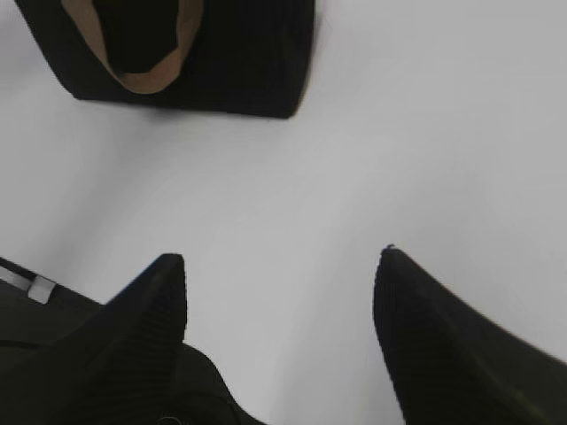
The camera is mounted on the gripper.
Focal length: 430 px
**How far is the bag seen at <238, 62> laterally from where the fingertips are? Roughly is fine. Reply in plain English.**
My estimate is 32 mm left.

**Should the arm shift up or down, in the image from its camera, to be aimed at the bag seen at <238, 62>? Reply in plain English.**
Nudge it up.

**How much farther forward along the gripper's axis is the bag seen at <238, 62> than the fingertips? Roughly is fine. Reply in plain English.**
About 298 mm along the axis.

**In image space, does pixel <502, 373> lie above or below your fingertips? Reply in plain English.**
In the image, pixel <502, 373> is below the fingertips.

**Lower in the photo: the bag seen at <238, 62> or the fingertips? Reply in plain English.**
In the photo, the fingertips appear lower than the bag seen at <238, 62>.

